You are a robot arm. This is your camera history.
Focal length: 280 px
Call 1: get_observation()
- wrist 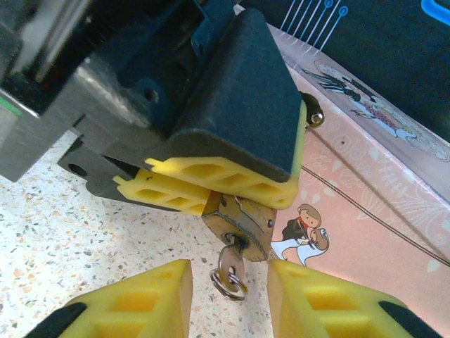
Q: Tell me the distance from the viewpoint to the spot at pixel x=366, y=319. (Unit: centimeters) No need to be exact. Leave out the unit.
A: 6
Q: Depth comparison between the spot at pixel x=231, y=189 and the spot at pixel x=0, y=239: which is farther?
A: spot at pixel x=0, y=239
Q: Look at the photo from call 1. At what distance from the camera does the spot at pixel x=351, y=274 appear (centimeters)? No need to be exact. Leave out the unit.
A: 15
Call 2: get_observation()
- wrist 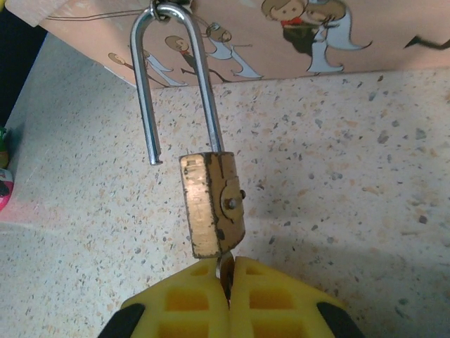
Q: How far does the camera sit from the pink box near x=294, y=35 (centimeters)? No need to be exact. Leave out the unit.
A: 9
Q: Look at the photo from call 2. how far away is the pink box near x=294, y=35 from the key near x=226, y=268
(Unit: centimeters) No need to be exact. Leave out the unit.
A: 8
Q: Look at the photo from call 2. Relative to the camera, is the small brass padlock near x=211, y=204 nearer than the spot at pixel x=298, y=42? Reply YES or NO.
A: YES
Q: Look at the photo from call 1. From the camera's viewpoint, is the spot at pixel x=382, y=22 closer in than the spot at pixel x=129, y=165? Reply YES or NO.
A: NO
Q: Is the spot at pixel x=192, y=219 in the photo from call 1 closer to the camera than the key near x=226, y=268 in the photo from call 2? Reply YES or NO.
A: NO
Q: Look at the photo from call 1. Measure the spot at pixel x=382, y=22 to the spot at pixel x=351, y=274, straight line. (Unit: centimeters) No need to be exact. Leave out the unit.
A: 56
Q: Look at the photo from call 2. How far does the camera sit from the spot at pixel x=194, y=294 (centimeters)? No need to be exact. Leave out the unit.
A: 7
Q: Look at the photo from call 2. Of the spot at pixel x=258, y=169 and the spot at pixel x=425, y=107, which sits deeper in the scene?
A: spot at pixel x=258, y=169
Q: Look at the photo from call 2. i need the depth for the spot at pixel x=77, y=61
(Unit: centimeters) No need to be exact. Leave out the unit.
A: 34
